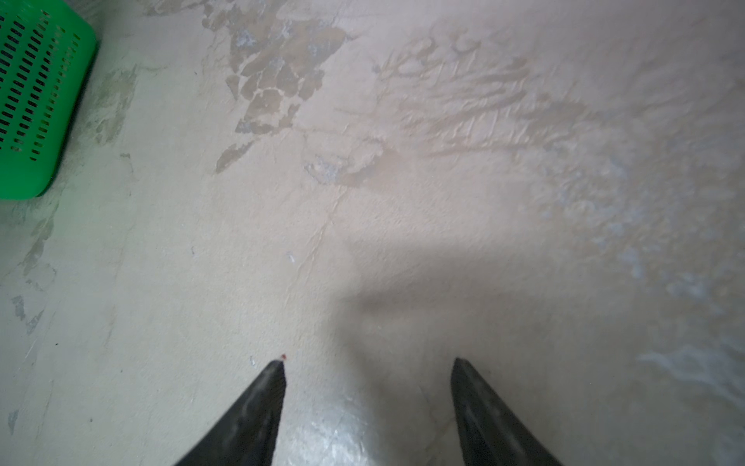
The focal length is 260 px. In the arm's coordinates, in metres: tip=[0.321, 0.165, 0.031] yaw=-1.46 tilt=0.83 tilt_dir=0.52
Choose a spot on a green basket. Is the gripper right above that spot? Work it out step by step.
Green basket: pixel (58, 68)
Going straight down, the gripper lands at: (381, 369)
Offset right in the image ≈ -0.330 m
Offset up in the image ≈ 0.245 m
Image right, in the arm's axes = (cos(yaw), sin(yaw)) = (cos(-1.46), sin(-1.46)) = (0.111, -0.994)
Image up, in the arm's axes = (-sin(yaw), cos(yaw)) = (0.994, 0.111)
Move = offset right × image right + offset up × image up = -0.330 × (0.111, -0.994) + 0.245 × (0.994, 0.111) = (0.207, 0.355) m
Goal = tip + move = (0.321, 0.165) + (0.207, 0.355) = (0.528, 0.520) m
Length of the move = √(0.207² + 0.355²) = 0.411 m
Lined up (within 0.02 m)? 0.411 ≥ 0.02, so no
